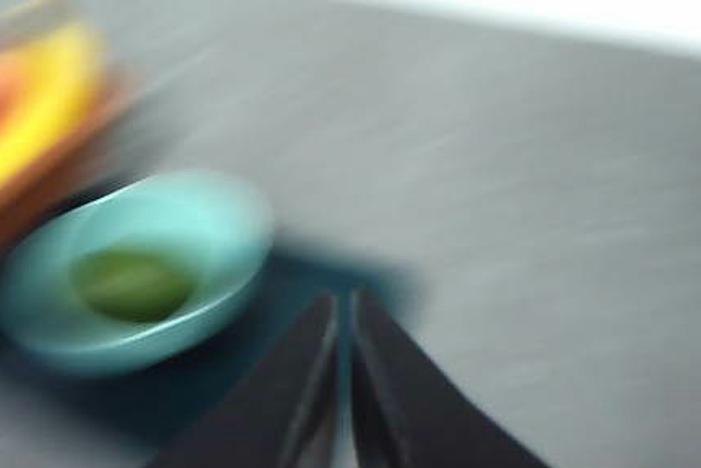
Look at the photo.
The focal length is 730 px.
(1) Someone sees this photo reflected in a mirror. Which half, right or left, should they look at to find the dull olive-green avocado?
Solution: right
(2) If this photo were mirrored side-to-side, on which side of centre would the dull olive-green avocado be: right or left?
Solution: right
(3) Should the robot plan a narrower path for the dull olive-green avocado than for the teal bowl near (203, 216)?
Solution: yes
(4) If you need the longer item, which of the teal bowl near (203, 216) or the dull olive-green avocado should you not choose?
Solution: the dull olive-green avocado
